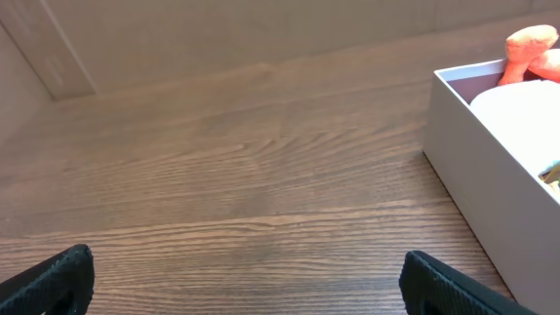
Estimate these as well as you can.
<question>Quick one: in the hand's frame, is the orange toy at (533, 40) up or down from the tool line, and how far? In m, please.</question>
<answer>up 0.042</answer>
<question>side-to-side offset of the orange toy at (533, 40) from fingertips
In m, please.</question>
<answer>right 0.214</answer>
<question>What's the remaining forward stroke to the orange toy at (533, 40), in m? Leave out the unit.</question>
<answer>0.178</answer>
